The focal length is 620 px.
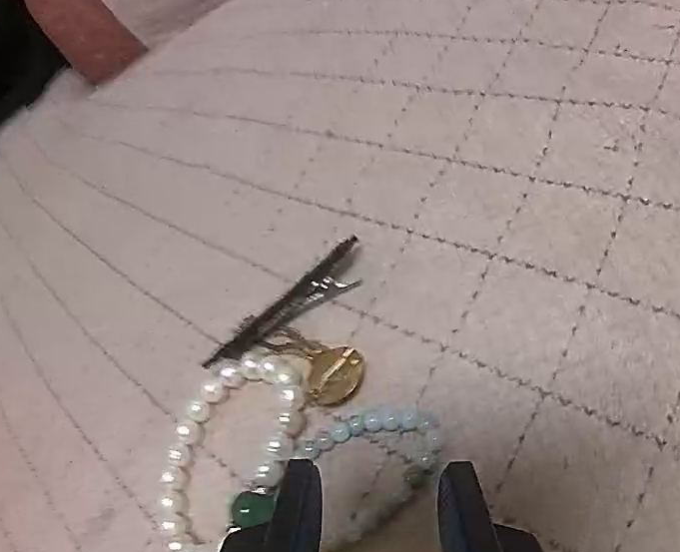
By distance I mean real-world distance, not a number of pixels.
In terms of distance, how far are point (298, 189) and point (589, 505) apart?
17.7cm

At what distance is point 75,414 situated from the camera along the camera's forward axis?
0.263 m

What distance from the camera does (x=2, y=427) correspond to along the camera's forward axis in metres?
0.294

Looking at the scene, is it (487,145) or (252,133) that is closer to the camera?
(487,145)

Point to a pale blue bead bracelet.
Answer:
(386, 430)

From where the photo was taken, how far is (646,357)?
0.471ft

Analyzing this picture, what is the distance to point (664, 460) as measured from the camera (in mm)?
127

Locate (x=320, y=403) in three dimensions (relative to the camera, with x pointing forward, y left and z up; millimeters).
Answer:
(193, 7, -41)

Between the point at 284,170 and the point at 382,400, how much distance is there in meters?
0.133

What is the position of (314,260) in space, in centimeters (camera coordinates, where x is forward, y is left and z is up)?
(23.1, 1.0, 0.6)

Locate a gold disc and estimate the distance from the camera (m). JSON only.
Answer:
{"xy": [337, 375], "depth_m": 0.194}

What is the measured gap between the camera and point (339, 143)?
0.265m

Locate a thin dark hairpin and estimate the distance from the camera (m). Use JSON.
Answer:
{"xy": [287, 300], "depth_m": 0.219}

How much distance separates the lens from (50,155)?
0.500 m

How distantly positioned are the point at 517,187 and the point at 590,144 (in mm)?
30

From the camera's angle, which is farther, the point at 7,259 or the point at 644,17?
the point at 7,259

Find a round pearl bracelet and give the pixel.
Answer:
(227, 450)

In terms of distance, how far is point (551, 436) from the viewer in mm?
146

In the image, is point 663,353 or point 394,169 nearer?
point 663,353

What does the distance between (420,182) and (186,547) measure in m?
0.154

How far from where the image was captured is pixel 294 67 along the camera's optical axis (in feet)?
1.075
